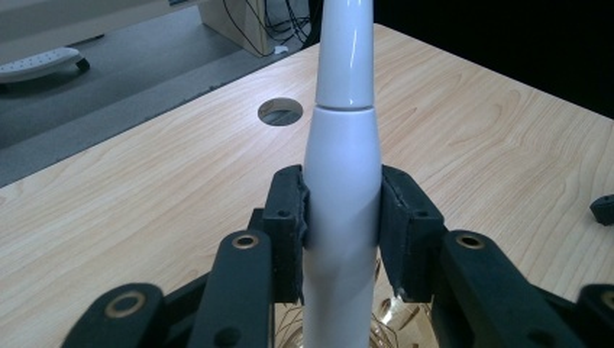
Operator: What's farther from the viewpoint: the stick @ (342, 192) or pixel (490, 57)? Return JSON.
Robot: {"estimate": "pixel (490, 57)"}
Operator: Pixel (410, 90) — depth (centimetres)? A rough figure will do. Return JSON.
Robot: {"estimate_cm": 36}
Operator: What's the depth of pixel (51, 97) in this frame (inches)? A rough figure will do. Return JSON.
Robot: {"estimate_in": 52}
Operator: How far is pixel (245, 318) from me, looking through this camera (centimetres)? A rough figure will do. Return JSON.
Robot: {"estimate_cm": 5}
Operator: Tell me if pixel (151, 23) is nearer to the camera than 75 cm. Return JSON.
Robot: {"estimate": false}
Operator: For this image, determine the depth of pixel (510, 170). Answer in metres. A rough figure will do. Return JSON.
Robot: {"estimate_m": 0.28}
